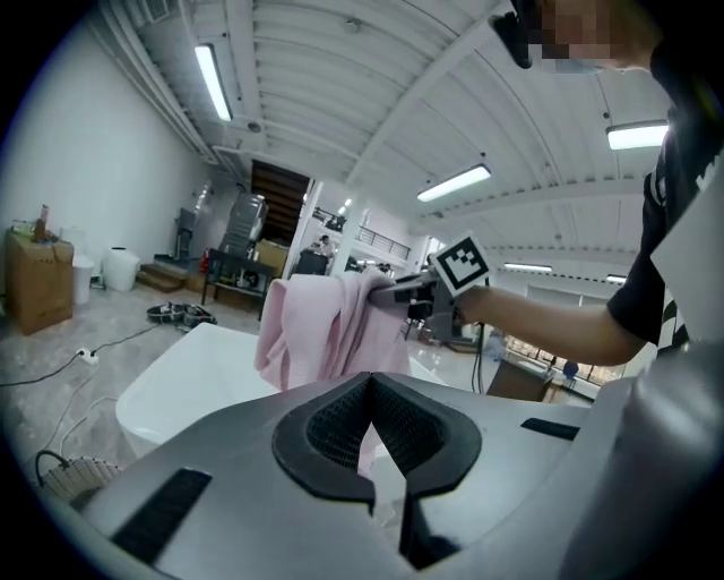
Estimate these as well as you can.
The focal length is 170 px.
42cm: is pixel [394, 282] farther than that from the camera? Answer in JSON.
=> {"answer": false}
